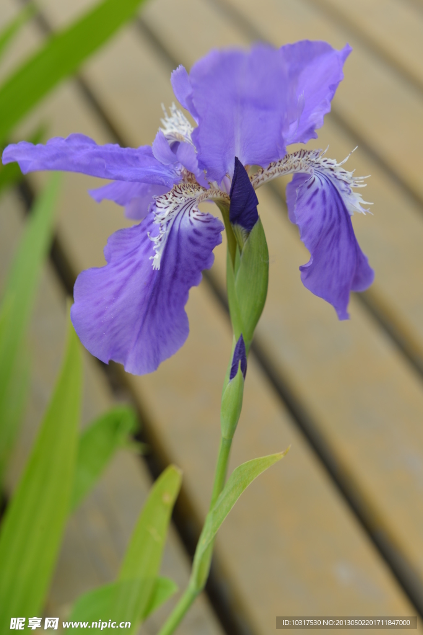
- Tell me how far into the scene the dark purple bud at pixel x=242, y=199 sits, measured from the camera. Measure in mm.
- About 281 millimetres.
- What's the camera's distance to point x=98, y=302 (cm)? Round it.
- About 28 centimetres.
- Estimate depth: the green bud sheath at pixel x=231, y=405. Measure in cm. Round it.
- About 30 centimetres.
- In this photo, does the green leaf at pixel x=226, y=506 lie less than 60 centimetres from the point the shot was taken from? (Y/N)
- Y.
